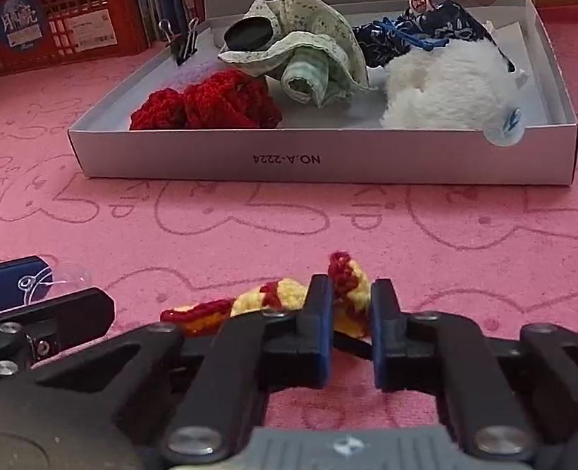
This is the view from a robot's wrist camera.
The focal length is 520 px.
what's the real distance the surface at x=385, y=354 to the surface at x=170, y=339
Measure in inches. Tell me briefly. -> Somewhere around 1.5 inches.
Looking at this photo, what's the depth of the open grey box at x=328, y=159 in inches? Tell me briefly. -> It's 10.3 inches away.
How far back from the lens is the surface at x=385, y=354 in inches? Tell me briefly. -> Somewhere near 3.7 inches.
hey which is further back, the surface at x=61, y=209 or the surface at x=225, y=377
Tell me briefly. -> The surface at x=61, y=209 lies farther out.
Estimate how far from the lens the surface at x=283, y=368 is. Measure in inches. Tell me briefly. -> I'd estimate 3.6 inches.
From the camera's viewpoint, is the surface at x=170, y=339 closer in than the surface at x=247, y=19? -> Yep.
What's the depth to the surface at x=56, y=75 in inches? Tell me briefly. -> It's roughly 21.6 inches from the lens.
